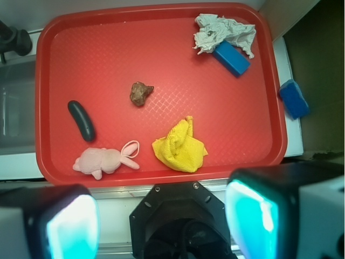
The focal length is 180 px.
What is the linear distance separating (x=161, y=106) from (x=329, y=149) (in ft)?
0.915

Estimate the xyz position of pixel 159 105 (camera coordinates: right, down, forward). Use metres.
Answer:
(-0.008, -0.048, 0.314)

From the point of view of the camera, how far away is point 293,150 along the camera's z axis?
0.306 m

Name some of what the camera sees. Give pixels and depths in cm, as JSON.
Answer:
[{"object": "pink plush toy", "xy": [103, 159], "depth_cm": 28.0}, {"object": "dark oblong capsule", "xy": [82, 119], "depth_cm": 29.1}, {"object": "red tray", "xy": [97, 58], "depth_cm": 32.1}, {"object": "blue block", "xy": [231, 57], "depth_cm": 31.2}, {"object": "blue sponge", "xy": [294, 98], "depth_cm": 28.6}, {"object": "yellow cloth", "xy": [180, 148], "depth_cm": 27.9}]

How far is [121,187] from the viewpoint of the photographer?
0.298 metres

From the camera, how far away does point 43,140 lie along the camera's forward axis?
29.7cm

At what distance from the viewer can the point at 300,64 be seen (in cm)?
28.8

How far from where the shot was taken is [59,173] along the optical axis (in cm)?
29.9

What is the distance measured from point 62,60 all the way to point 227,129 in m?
0.328

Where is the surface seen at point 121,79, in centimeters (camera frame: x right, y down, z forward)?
(-7.7, -9.5, 31.8)

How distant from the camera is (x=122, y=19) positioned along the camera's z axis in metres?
0.323

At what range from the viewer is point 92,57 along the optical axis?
321 mm

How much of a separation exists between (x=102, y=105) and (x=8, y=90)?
0.198 metres

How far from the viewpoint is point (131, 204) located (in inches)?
11.70

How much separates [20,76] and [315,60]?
52.3cm
